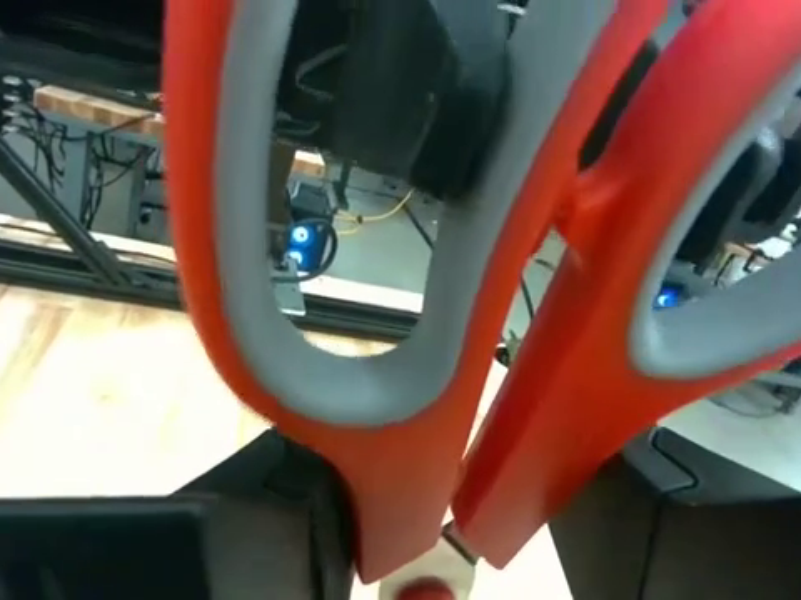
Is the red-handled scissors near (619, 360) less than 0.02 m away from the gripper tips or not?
No

